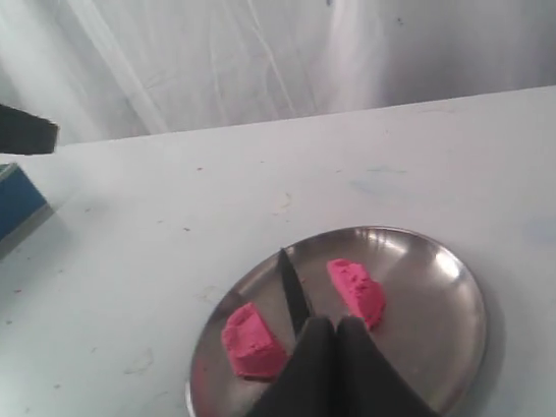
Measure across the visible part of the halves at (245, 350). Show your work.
Physical size ~ 4.3 cm
Endpoints: (229, 361), (272, 333)
Apparent size = sqrt((272 - 229)**2 + (361 - 333)**2) = 51 px
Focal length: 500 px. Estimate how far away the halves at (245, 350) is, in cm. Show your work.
Depth = focal length * physical size / apparent size = 500 * 4.3 / 51 = 42.2 cm
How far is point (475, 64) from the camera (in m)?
0.747
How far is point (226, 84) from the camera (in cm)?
95.3
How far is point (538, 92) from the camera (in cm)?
66.3
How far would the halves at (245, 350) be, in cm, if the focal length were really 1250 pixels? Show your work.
Depth = focal length * physical size / apparent size = 1250 * 4.3 / 51 = 105.4 cm
